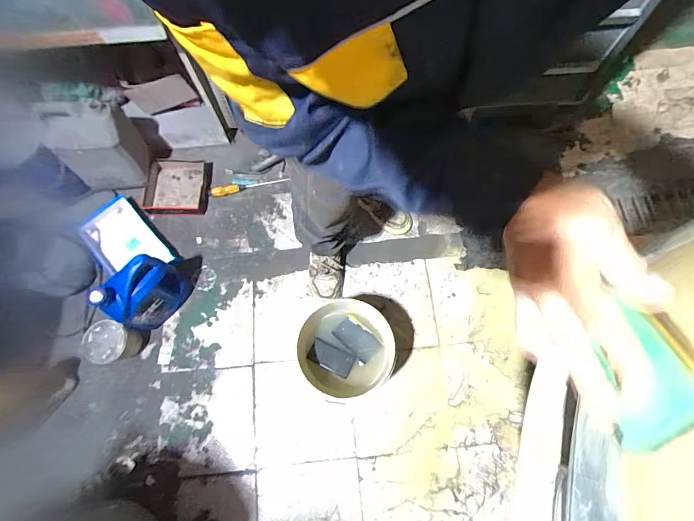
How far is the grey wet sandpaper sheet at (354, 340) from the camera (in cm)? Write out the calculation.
Endpoints: (340, 322), (374, 357)
Physical size ≈ 14.5 cm
Apparent size = sqrt((374 - 340)^2 + (357 - 322)^2) = 49 px
Focal length ≈ 370 px
Distance from the camera = focal length * physical size / apparent size = 370 * 14.5 / 49 = 109.5 cm
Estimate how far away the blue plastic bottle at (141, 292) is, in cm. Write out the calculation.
Endpoints: (115, 321), (177, 263)
Physical size ≈ 26.1 cm
Apparent size = sqrt((177 - 115)^2 + (321 - 263)^2) = 85 px
Distance from the camera = focal length * physical size / apparent size = 370 * 26.1 / 85 = 113.6 cm
